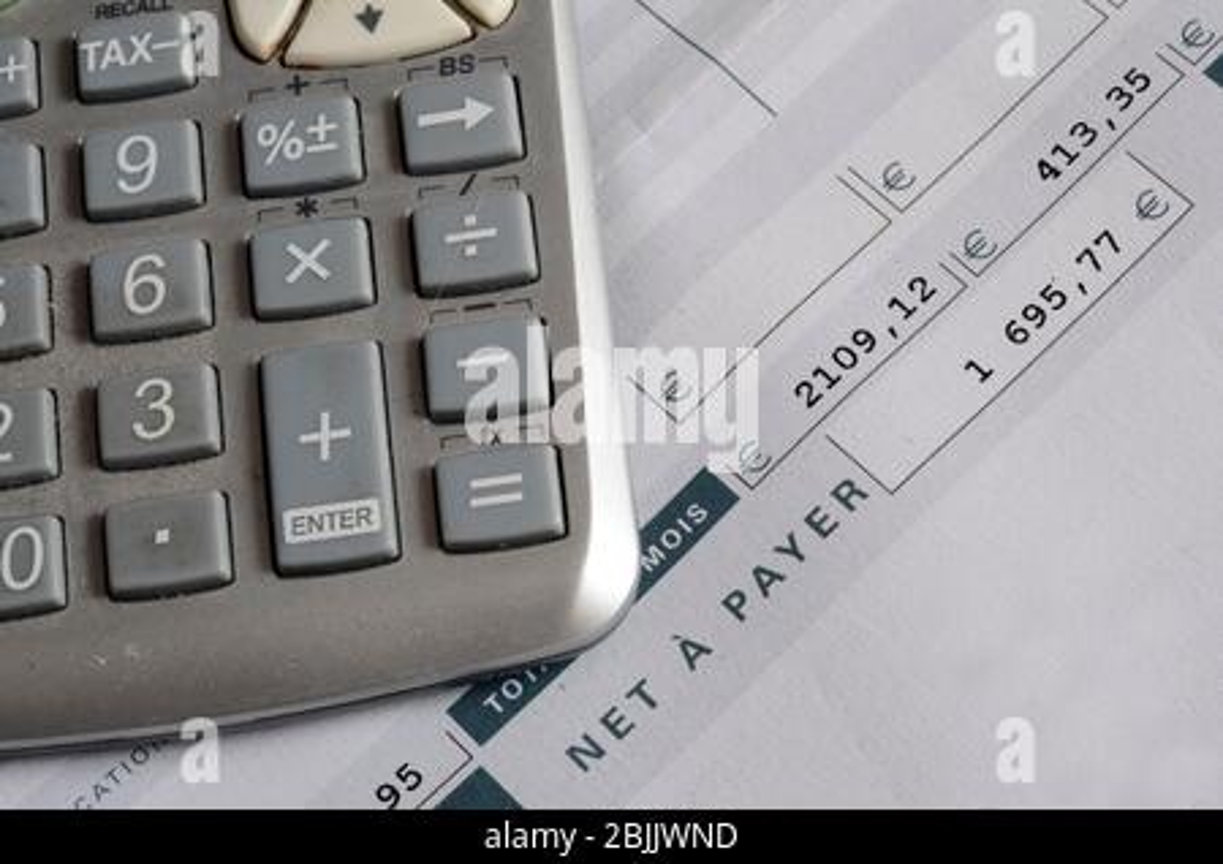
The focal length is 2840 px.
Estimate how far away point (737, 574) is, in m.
0.291
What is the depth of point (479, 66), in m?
0.294
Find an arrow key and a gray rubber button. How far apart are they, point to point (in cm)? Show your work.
Arrow key: at (463, 123), depth ≈ 29.1 cm
Gray rubber button: at (330, 460), depth ≈ 28.1 cm
Offset across the image ≈ 3.7 cm
Depth offset = 29.1 - 28.1 = 1.0 cm
Distance = √(offset across the image² + depth offset²) = √(3.7² + 1.0²) = 3.8 cm
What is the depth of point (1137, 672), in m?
0.284
